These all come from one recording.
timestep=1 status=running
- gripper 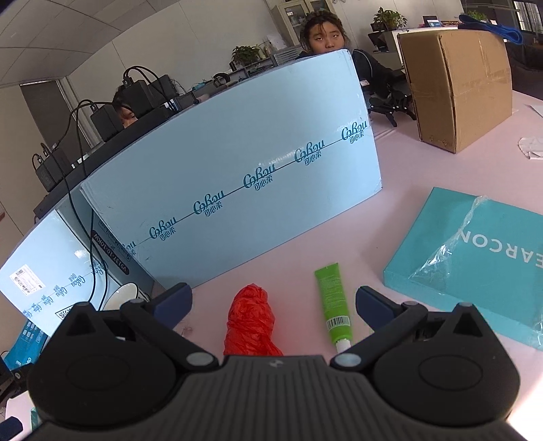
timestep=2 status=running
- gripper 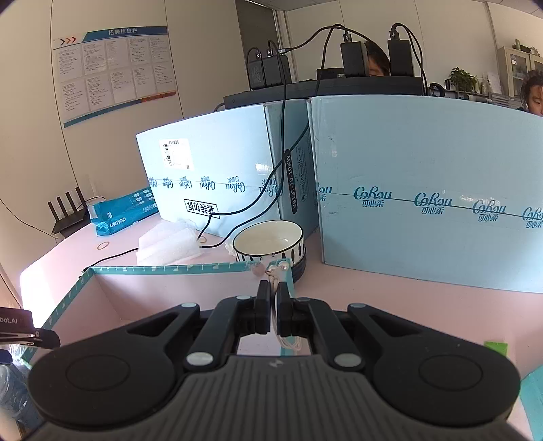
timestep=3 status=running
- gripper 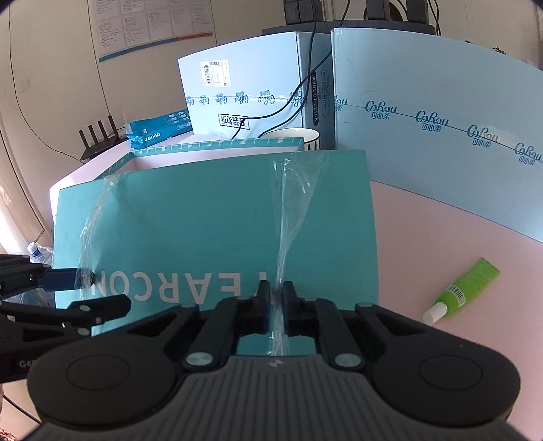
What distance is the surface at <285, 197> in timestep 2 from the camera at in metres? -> 0.423
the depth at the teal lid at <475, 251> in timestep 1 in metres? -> 0.245
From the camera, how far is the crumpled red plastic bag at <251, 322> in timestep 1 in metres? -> 0.287
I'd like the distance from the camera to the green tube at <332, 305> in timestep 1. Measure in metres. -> 0.308
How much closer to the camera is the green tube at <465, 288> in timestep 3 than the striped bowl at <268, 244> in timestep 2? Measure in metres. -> 0.207
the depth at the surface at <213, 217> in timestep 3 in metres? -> 0.165
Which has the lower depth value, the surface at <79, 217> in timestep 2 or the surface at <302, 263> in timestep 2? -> surface at <302, 263> in timestep 2
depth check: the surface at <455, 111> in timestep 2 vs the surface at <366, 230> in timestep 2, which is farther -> surface at <366, 230> in timestep 2
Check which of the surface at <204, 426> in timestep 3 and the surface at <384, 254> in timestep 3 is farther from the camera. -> surface at <384, 254> in timestep 3
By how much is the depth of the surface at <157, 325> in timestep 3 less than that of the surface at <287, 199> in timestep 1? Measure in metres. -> 0.339
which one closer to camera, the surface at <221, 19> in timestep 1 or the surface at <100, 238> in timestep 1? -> surface at <100, 238> in timestep 1
